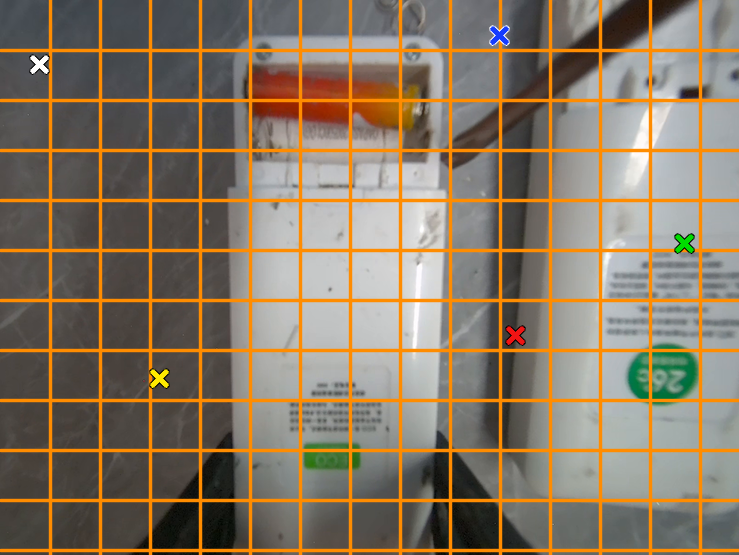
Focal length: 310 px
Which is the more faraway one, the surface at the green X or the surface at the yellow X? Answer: The surface at the yellow X
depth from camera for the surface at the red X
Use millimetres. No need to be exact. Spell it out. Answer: One hundred two millimetres
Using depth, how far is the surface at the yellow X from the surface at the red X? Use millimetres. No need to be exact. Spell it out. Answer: One hundred twenty-six millimetres
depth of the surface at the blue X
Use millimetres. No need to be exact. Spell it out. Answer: Eighty-seven millimetres
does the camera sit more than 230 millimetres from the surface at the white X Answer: No
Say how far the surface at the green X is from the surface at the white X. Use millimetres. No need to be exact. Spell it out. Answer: One hundred ninety-three millimetres
